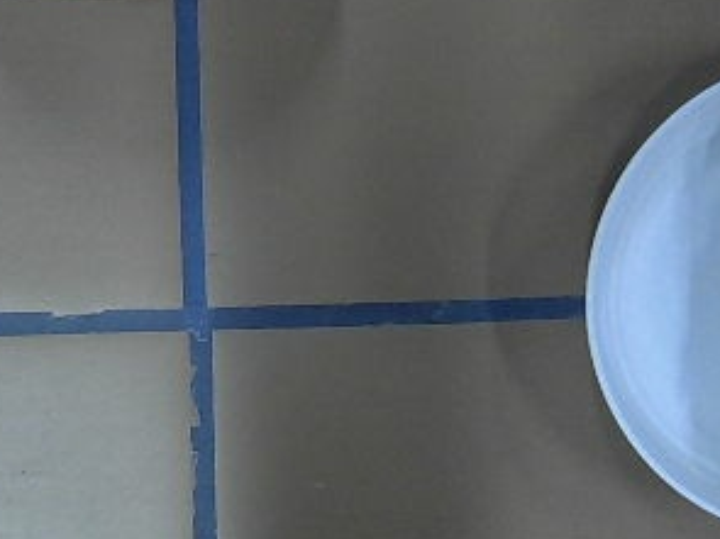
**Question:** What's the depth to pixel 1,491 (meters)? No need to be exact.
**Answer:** 0.47 m.

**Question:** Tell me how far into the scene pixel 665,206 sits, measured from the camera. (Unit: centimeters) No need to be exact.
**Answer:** 50 cm.

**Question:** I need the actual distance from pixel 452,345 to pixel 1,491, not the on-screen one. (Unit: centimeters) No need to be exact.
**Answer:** 21 cm.

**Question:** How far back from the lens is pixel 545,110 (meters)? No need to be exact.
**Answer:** 0.50 m.

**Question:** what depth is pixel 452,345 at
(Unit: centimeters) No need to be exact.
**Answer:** 50 cm.

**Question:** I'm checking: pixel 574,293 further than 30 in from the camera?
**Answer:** No.

